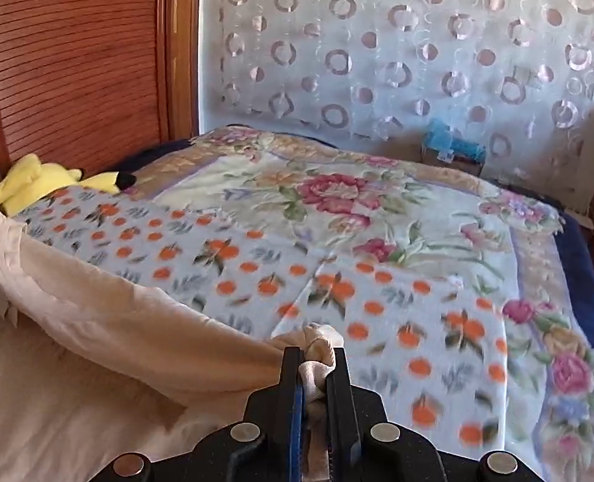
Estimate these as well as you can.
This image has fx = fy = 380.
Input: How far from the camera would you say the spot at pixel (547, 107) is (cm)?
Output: It's about 152.6 cm away.
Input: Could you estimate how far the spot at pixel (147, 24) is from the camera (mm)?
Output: Estimated at 1035 mm.
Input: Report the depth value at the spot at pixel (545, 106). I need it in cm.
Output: It's 152.5 cm away.
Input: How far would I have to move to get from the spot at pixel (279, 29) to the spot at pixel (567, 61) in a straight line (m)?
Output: About 1.456 m.
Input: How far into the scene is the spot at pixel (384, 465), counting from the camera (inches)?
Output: 2.5 in or so.
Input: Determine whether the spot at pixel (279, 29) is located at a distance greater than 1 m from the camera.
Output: Yes.
